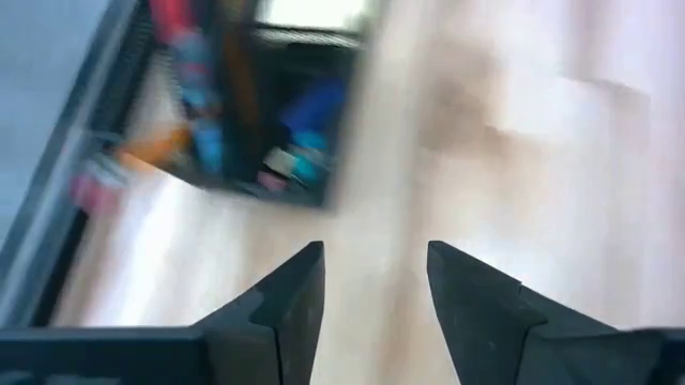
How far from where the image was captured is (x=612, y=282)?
0.658ft

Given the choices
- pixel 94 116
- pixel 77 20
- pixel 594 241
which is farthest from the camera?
pixel 77 20

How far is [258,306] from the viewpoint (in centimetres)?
6.5

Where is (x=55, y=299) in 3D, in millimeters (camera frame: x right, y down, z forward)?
(-212, 76, 250)

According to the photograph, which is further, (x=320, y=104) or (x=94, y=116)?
(x=94, y=116)

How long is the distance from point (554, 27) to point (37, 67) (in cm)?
43.1

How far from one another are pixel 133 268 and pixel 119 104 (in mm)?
129

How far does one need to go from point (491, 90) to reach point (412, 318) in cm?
16.3

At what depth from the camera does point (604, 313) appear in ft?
0.647

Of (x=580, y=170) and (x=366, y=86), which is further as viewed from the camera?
(x=366, y=86)

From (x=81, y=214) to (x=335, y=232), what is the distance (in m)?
0.198

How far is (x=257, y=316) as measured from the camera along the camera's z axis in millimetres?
61

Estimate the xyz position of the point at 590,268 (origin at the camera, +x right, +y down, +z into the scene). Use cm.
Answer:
(14.5, 4.3, 20.4)

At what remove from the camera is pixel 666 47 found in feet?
0.755

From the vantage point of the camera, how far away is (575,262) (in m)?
0.206

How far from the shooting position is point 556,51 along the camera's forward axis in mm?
241

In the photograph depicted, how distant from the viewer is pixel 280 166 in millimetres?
235
